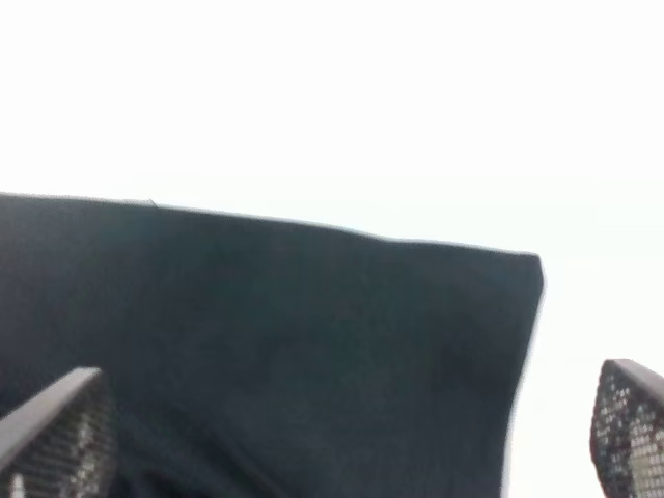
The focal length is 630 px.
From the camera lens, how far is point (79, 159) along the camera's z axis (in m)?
0.28

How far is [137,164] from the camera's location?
0.29 metres

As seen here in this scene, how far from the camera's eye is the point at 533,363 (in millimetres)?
326

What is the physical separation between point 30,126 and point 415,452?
0.786 ft

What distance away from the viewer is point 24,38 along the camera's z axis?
268 mm

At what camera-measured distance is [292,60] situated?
279 mm

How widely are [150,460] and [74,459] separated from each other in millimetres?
211

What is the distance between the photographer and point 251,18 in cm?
27.3

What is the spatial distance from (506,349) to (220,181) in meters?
0.16

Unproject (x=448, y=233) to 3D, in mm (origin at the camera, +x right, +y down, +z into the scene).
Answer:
(55, -8, 305)

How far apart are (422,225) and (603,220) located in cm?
8.9

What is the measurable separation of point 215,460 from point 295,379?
2.11 inches

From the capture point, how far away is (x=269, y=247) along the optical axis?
29.8cm

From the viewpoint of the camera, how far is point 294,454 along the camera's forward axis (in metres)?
0.31

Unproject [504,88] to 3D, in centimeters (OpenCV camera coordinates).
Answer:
(7.8, -7.3, 29.0)

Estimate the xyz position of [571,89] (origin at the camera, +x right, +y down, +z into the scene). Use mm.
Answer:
(109, -73, 293)

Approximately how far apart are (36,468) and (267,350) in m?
0.22

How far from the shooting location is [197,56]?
27.6 centimetres
